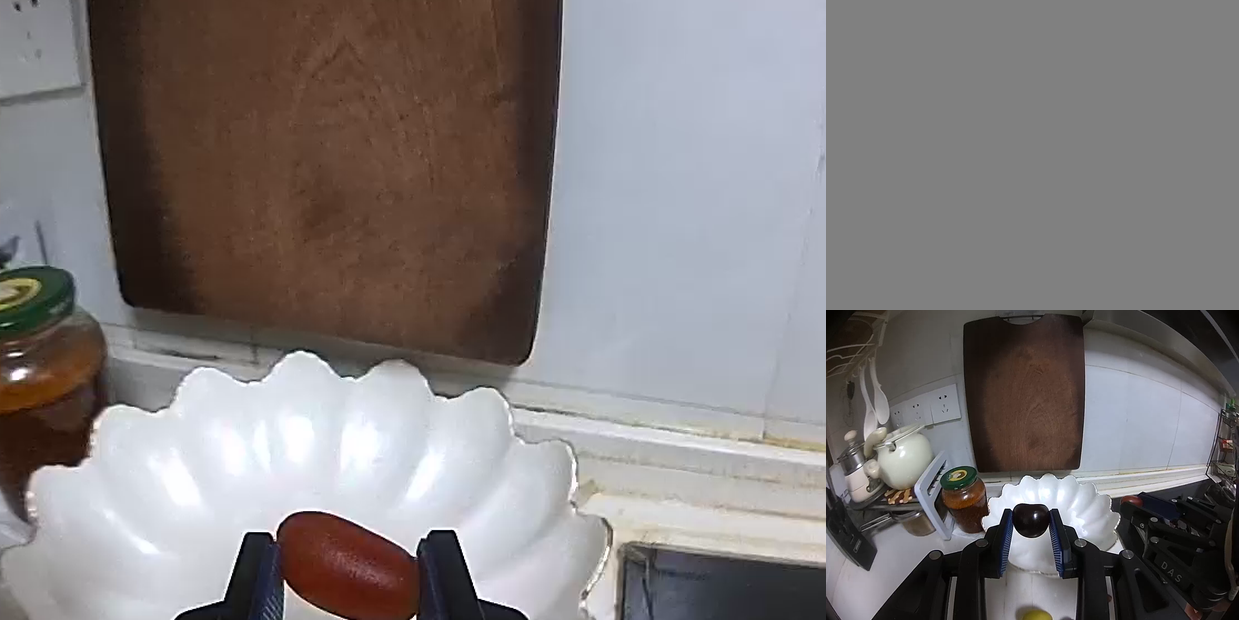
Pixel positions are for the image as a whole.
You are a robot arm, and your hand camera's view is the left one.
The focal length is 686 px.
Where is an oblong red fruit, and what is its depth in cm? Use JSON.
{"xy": [349, 566], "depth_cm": 11.6}
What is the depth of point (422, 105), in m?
0.312
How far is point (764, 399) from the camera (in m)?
0.355
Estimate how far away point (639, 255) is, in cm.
34.3
